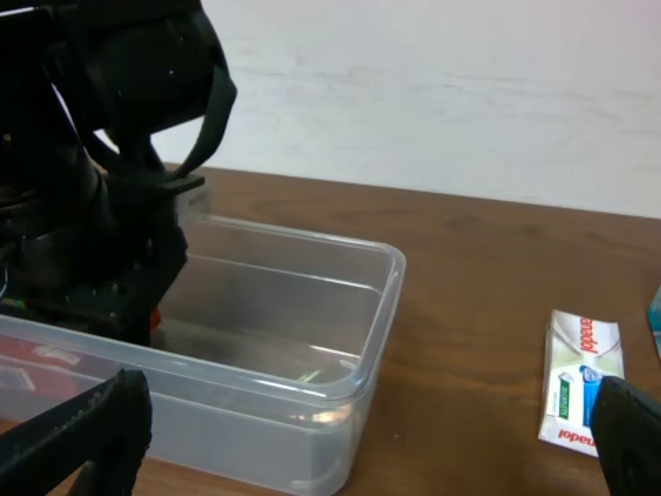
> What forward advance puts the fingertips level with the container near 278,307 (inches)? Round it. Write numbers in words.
Nine inches.
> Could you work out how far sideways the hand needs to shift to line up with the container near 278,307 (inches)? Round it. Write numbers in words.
Three inches left.
